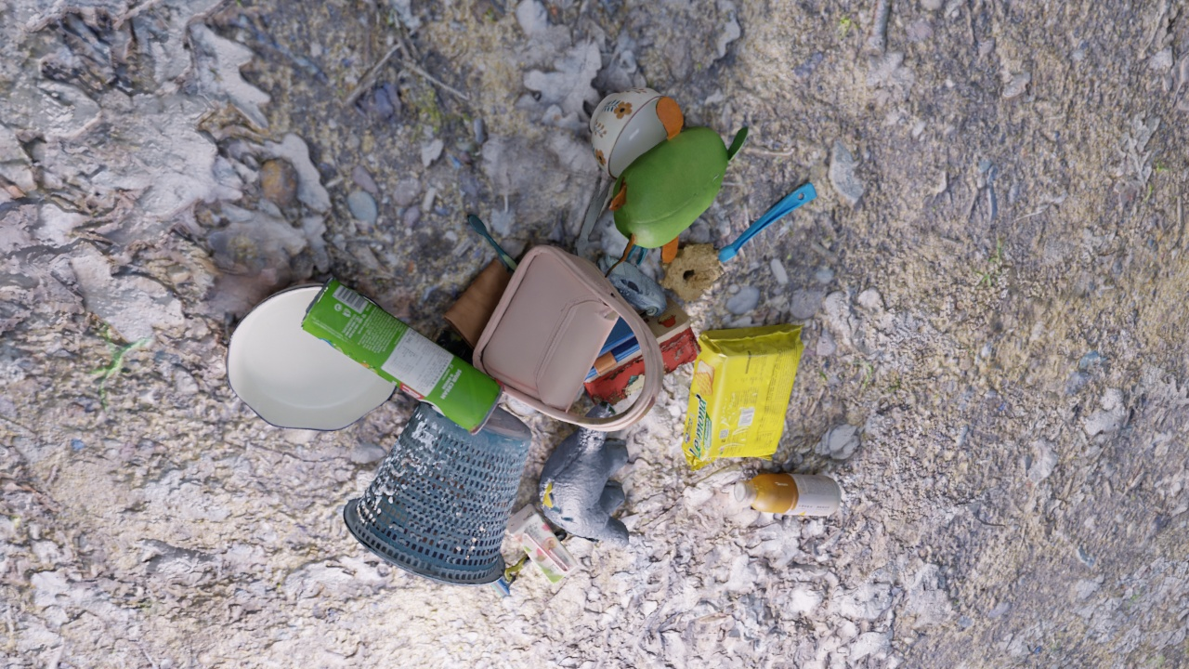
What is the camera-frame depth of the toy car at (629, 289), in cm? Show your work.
Opposite edges: (603, 255), (663, 312)
Real span across the line of sight ~ 11.0 cm
Apparent span = sqrt((663 - 603)**2 + (312 - 255)**2) = 83 px
Focal length ~ 850 px
Distance = focal length * real span / apparent span = 850 * 11.0 / 83 = 112.7 cm
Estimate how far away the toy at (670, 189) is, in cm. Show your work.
Opposite edges: (745, 126), (620, 259)
Real span across the line of sight ~ 22.2 cm
Apparent span = sqrt((745 - 620)**2 + (259 - 126)**2) = 183 px
Distance = focal length * real span / apparent span = 850 * 22.2 / 183 = 103.1 cm
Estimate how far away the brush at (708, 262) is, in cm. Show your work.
Opposite edges: (678, 296), (811, 183)
Real span across the line of sight ~ 24.0 cm
Apparent span = sqrt((811 - 678)**2 + (296 - 183)**2) = 175 px
Distance = focal length * real span / apparent span = 850 * 24.0 / 175 = 116.6 cm
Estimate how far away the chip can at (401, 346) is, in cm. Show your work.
Opposite edges: (312, 300), (492, 411)
Real span across the line of sight ~ 24.3 cm
Apparent span = sqrt((492 - 312)**2 + (411 - 300)**2) = 211 px
Distance = focal length * real span / apparent span = 850 * 24.3 / 211 = 97.9 cm
